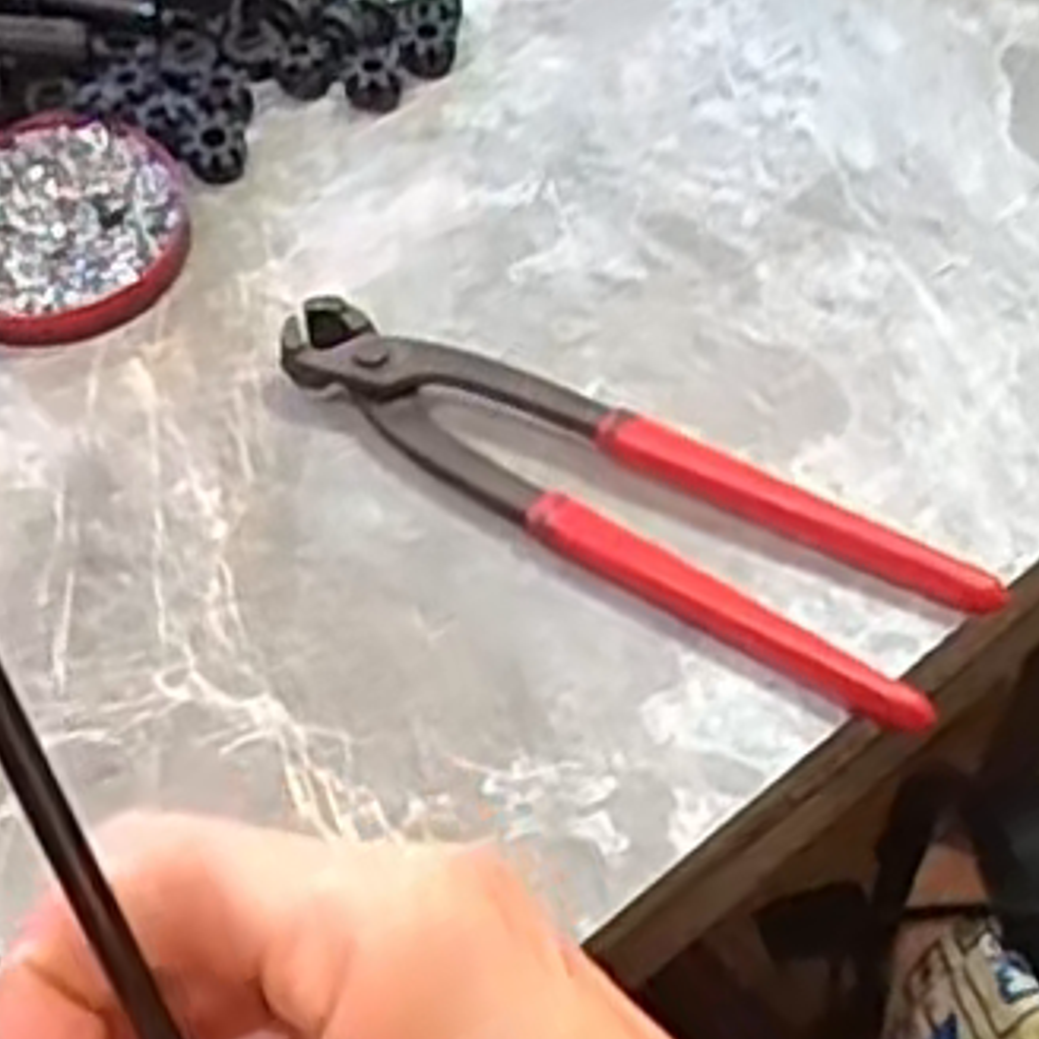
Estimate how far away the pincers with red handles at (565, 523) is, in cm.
46.4
